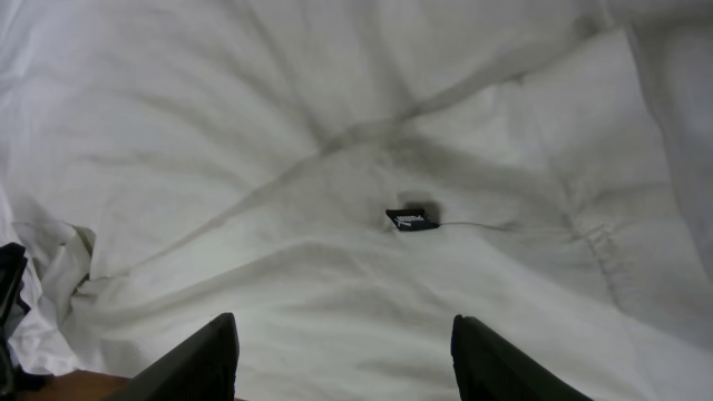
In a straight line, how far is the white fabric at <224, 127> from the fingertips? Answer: 13.9 centimeters
